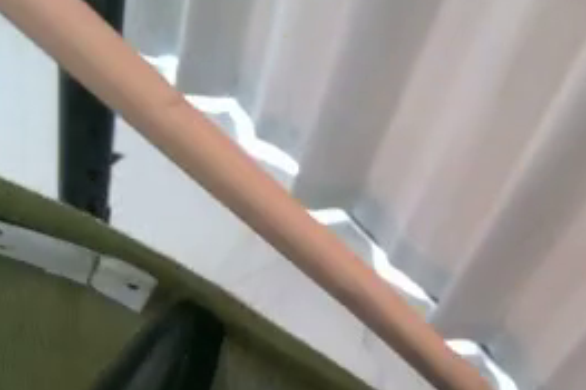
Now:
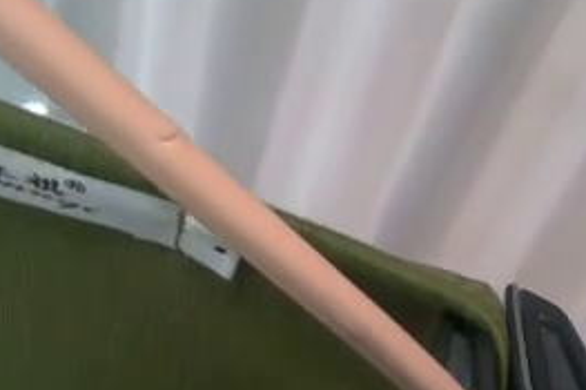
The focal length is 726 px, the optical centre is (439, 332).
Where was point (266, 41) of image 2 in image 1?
[413, 7]
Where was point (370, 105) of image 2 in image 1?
[513, 82]
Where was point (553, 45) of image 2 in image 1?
out of view
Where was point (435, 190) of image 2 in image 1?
[569, 175]
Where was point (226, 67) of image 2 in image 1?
[369, 32]
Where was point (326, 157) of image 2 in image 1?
[459, 131]
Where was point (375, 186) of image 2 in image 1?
[506, 165]
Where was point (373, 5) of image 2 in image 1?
out of view
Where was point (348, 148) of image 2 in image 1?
[483, 124]
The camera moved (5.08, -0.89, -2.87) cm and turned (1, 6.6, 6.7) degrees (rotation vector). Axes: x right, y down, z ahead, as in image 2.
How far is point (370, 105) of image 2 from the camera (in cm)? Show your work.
In image 1: (513, 82)
Lens distortion: small
Without the rotation = (513, 82) rotated by (-1, -6.6, -6.7) degrees = (400, 95)
Shift in x = 400 - 370 = 30 px
Pixels from centre = 400 - 439 = -39 px
Depth = (focal length * move right - pixels from centre * move ahead) / shift = (726 * 5.08 - (-39) * (-2.87)) / 30 = (3688.08 - 111.93) / 30 = 3576.15 / 30 = 119.2 cm
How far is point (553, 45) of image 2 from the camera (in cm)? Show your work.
In image 1: out of view, so can't triangulate
Estimated depth ~ 100.0 cm
